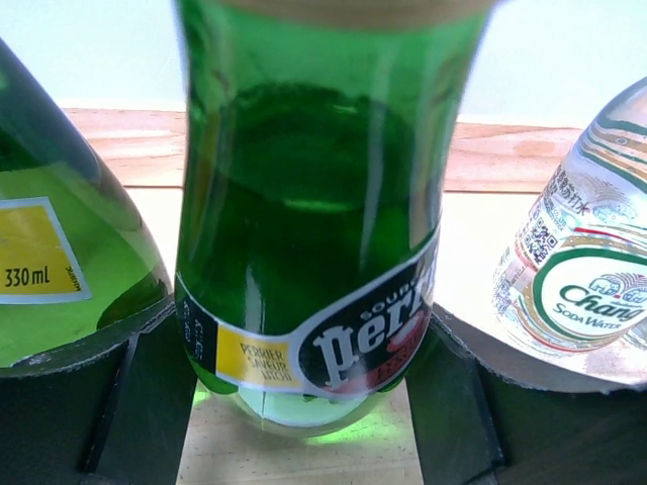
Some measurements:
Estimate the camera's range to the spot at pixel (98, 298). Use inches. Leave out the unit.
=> 4.3
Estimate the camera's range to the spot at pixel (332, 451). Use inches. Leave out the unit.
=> 6.4
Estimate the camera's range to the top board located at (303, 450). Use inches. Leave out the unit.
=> 6.3
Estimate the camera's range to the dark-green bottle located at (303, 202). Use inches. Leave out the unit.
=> 2.7
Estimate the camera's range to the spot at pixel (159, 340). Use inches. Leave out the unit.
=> 3.6
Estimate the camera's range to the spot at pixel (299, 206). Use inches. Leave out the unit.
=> 2.8
